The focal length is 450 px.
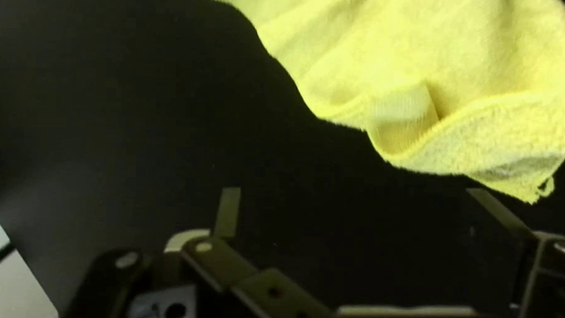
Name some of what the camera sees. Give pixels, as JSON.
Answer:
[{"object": "towel", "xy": [401, 24]}]

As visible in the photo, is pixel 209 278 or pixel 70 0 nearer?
pixel 209 278

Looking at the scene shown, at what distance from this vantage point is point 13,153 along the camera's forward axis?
715 mm

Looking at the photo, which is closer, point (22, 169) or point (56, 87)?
point (56, 87)

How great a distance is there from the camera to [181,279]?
11.3cm

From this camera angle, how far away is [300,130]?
0.365 meters

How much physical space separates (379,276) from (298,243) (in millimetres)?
80

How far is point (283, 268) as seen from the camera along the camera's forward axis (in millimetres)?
459

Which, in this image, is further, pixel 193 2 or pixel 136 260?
pixel 193 2

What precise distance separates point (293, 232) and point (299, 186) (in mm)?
55

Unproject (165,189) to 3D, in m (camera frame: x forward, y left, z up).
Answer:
(0.513, 0.132, -0.035)

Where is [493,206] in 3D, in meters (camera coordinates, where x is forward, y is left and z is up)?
(0.146, -0.066, -0.015)

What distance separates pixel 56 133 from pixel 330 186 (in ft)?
1.361

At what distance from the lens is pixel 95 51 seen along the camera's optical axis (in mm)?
467

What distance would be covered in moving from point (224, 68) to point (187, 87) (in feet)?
0.178

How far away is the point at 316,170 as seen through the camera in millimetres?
375

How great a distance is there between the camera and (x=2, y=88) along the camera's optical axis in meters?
0.629

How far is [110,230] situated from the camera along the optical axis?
0.645 meters
